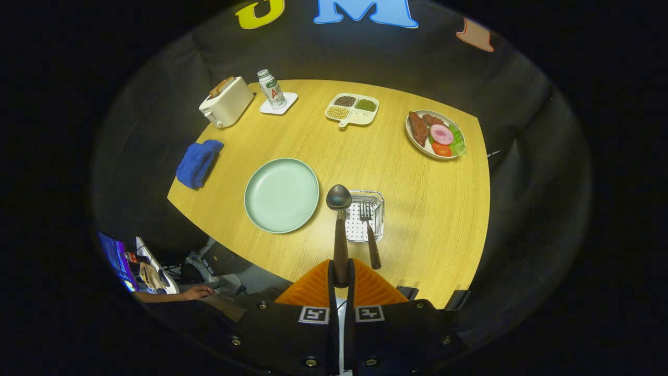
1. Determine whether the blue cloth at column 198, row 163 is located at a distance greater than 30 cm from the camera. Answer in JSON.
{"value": true}
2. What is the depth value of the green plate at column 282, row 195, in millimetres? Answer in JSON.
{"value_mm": 424}
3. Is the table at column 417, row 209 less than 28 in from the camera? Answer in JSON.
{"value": true}
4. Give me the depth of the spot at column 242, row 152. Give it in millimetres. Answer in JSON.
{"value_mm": 492}
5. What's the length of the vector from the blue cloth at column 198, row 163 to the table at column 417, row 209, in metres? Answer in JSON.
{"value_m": 0.679}
